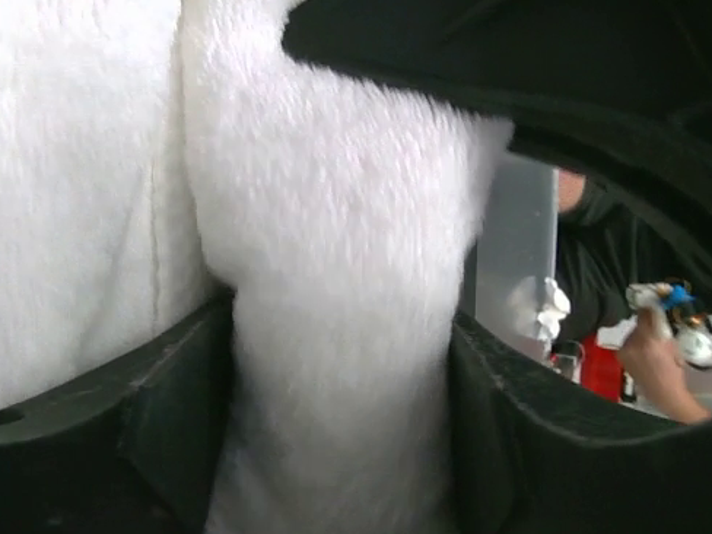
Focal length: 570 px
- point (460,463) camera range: 11 cm
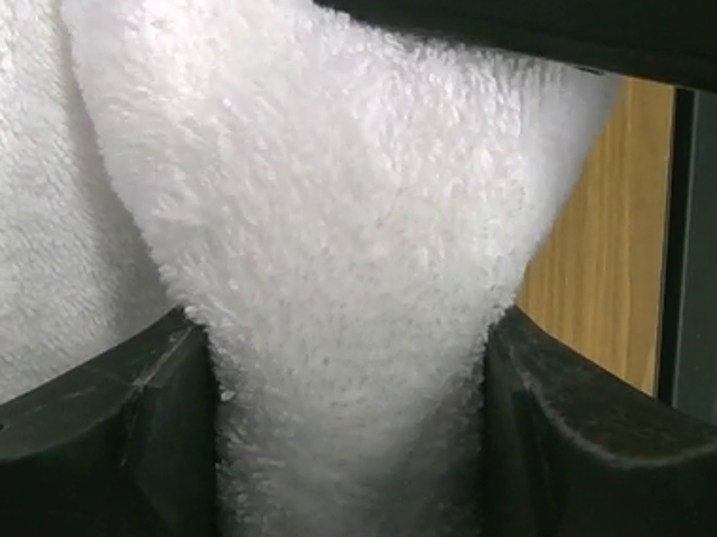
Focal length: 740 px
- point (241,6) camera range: 11 cm
